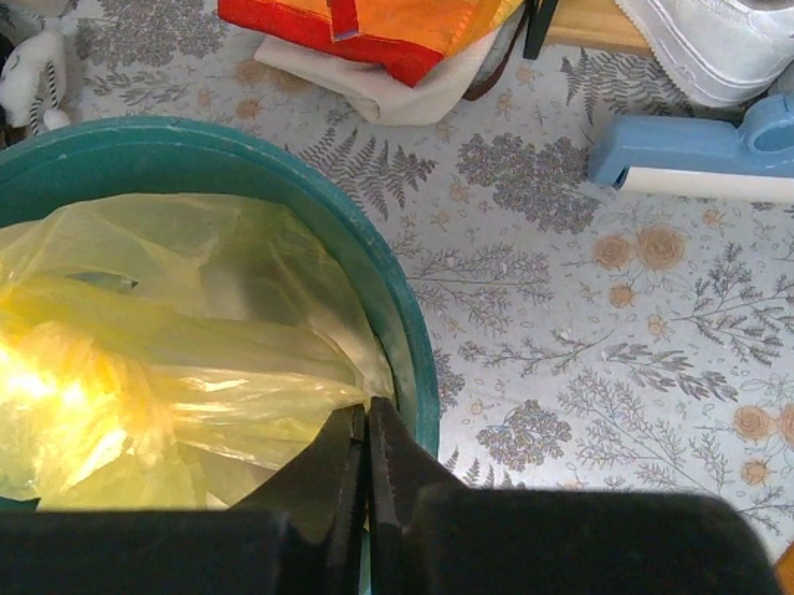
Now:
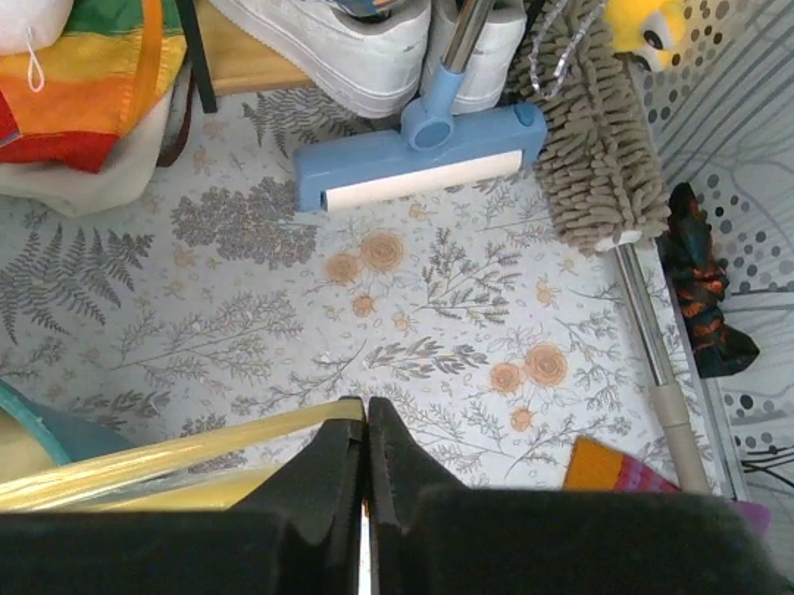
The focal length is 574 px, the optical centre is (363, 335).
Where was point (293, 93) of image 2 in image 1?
[619, 59]
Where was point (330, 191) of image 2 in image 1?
[634, 169]
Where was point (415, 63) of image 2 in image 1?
[791, 54]
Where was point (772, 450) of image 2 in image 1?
out of view
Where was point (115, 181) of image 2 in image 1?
[422, 100]
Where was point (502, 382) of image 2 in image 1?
[745, 426]
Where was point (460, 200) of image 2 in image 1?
[765, 220]
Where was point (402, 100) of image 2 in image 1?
[750, 93]
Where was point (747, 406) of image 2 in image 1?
out of view
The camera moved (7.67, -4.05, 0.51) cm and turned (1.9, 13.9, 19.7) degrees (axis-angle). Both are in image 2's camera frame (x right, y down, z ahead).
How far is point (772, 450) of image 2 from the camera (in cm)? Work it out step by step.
Same point in image 1: out of view, so can't triangulate
Estimated depth ≈ 53.0 cm
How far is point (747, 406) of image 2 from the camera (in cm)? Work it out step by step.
Same point in image 1: out of view, so can't triangulate
Estimated depth ≈ 55.4 cm
